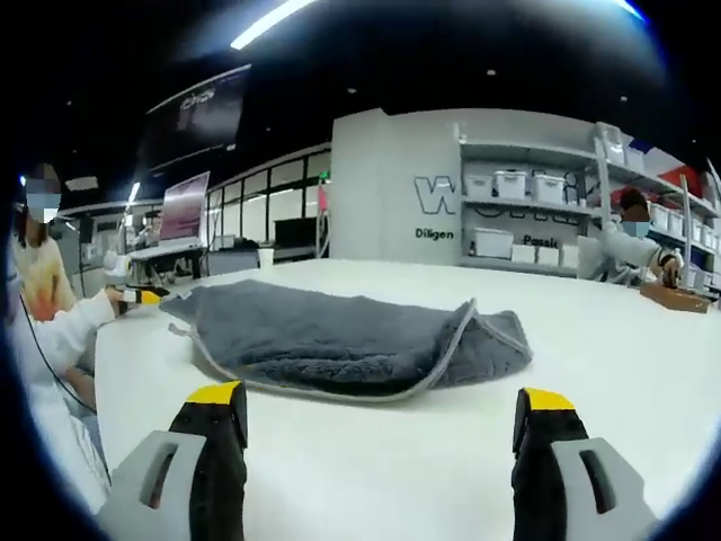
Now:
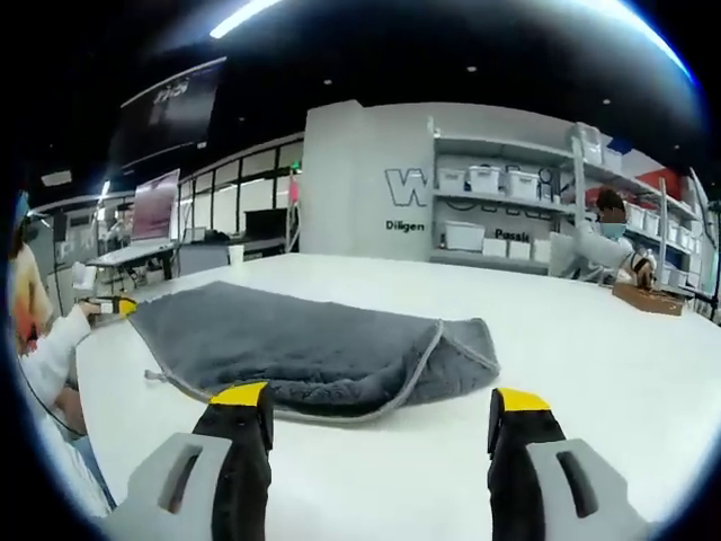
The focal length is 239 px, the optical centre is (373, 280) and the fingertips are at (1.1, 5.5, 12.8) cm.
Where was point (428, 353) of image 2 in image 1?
[460, 331]
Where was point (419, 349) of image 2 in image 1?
[452, 325]
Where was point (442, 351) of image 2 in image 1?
[473, 333]
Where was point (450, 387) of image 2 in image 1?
[483, 369]
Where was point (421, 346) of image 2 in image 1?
[454, 323]
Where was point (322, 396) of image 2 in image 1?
[352, 373]
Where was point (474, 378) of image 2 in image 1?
[507, 362]
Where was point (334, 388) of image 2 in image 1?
[364, 364]
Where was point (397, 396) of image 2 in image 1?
[430, 374]
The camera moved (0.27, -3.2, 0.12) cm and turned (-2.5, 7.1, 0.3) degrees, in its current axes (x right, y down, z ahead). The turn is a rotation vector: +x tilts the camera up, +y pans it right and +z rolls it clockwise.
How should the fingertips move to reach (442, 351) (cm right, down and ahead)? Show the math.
In image 1: (473, 333)
Lens distortion: small
With the camera's turn undone = (473, 333) rotated by (2.5, -7.1, -0.3) degrees = (439, 320)
Shift in y = 320 - 351 = -31 px
Pixels from centre = 320 - 280 = 40 px
Depth = (focal length * move down - pixels from centre * move ahead) / shift = (239 * (-3.2) - 40 * 0.12) / (-31) = (-764.8 - 4.8) / (-31) = -769.6 / (-31) = 24.8 cm
Right of the camera: about 7.6 cm
Down from the camera: about 7.7 cm
From the fingertips = (right, down, depth) - fingertips = (7.6, 7.7, 24.8) - (1.1, 5.5, 12.8) = (6.5, 2.2, 12.0) cm
Between the fingers? no
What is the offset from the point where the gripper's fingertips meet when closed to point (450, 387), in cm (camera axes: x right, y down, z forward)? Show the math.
In image 1: (483, 369)
Lens distortion: noticeable, but triangulation still works here
With the camera's turn undone = (483, 369) rotated by (2.5, -7.1, -0.3) degrees = (448, 353)
Shift in y = 353 - 387 = -34 px
Pixels from centre = 353 - 280 = 73 px
Depth = (focal length * move down - pixels from centre * move ahead) / shift = (239 * (-3.2) - 73 * 0.12) / (-34) = (-764.8 - 8.76) / (-34) = -773.56 / (-34) = 22.8 cm
Right of the camera: about 8.2 cm
Down from the camera: about 11.4 cm
From the fingertips = (right, down, depth) - fingertips = (8.2, 11.4, 22.8) - (1.1, 5.5, 12.8) = (7.1, 5.9, 10.0) cm
Between the fingers? no
